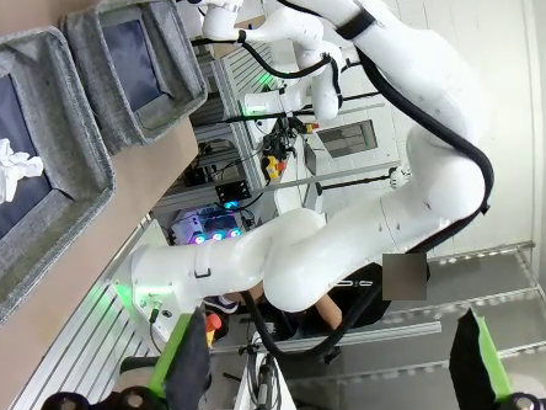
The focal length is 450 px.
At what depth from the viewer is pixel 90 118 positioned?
503mm

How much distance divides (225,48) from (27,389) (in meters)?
1.628

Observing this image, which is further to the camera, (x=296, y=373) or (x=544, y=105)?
(x=296, y=373)

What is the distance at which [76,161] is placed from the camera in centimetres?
52.4

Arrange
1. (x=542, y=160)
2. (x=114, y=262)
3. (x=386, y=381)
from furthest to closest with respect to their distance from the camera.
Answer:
(x=386, y=381), (x=542, y=160), (x=114, y=262)

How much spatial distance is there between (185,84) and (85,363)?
1.801 feet

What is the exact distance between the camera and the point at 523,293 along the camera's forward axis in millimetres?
3671

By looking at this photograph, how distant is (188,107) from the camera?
0.795 meters

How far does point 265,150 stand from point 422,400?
97.03 inches

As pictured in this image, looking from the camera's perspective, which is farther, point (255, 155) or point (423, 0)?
point (423, 0)

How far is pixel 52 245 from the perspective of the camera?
1.487 ft

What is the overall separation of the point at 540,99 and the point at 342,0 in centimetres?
319.6

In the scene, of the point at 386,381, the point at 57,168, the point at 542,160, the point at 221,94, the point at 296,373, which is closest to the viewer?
the point at 57,168

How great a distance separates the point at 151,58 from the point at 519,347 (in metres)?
3.686

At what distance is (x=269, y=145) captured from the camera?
2033 millimetres

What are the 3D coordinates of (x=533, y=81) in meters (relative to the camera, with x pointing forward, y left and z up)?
(2.870, -1.936, 0.942)

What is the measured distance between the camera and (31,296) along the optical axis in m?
0.454

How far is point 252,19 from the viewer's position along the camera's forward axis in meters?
2.334

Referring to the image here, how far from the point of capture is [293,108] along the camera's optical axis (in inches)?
76.04

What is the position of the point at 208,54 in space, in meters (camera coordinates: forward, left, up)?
(1.757, 0.271, 0.615)

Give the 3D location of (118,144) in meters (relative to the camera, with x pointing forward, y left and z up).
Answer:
(0.621, 0.225, 0.088)

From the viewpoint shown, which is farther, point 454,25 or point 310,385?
point 310,385

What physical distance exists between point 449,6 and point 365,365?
2.986m
